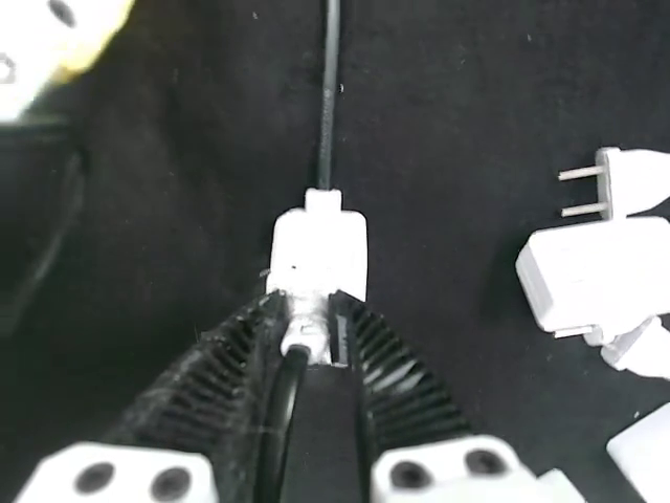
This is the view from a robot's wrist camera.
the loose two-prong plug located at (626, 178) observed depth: 14 cm
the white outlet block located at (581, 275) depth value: 14 cm
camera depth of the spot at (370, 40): 13 cm
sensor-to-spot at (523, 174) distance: 15 cm
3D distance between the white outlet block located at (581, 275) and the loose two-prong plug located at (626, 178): 3 cm
